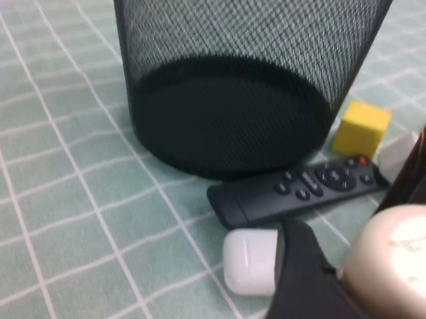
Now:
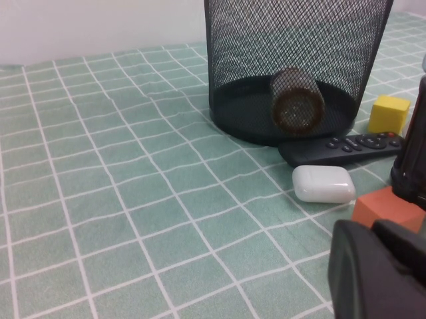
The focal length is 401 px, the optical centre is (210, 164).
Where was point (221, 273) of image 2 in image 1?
out of view
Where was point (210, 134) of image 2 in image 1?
[114, 157]
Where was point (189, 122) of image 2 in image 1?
[87, 131]
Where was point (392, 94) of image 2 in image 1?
[364, 84]
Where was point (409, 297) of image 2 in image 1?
on the gripper
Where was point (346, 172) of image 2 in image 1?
hidden
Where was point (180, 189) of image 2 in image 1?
[51, 271]
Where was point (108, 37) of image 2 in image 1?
out of view
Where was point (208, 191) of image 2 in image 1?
[96, 274]
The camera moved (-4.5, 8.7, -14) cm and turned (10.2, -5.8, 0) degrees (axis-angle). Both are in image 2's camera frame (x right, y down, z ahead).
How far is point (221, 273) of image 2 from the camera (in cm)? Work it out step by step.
In image 1: out of view, so can't triangulate
Depth ≈ 30.2 cm
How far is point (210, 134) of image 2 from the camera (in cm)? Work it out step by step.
In image 1: (114, 157)
Lens distortion: small
Without the rotation = (114, 157) rotated by (-10.2, 5.8, 0) degrees = (155, 228)
Parallax in y = 228 - 134 = 94 px
Pixels from centre = 228 - 164 = 64 px
Depth = (focal length * move down - pixels from centre * move ahead) / parallax = (401 * 8.7 - 64 * (-14)) / 94 = (3488.7 - (-896)) / 94 = 4384.7 / 94 = 46.6 cm
